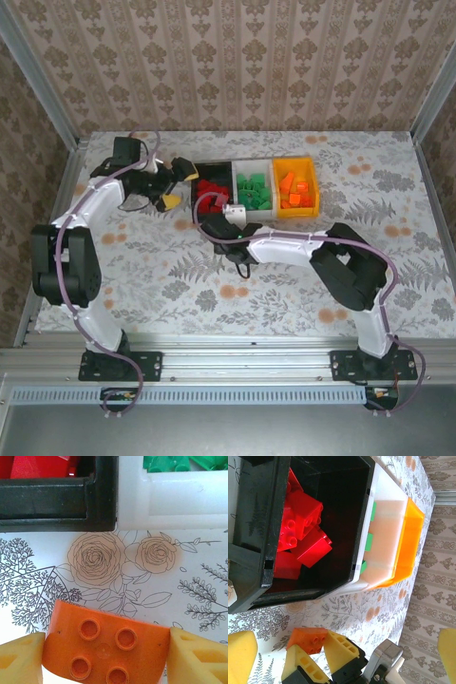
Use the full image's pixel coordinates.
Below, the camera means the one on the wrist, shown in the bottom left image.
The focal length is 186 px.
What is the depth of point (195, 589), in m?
0.121
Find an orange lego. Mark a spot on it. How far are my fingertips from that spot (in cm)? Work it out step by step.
Where the fingertips would meet: pixel (104, 640), depth ≈ 9.3 cm
Orange lego: pixel (105, 645), depth ≈ 8.0 cm
Forward = object depth − fingertip depth = 8.0 − 9.3 = -1.3 cm
Right of the fingertips ≈ 0.0 cm
Down from the fingertips ≈ -0.3 cm
Total distance = √(forward² + right² + down²) = √((-1.3)² + 0.0² + (-0.3)²) = 1.3 cm
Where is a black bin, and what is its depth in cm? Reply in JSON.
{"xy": [29, 503], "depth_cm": 9.6}
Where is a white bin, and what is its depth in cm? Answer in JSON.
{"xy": [186, 503], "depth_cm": 9.2}
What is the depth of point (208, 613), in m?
0.118
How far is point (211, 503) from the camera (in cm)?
9.2
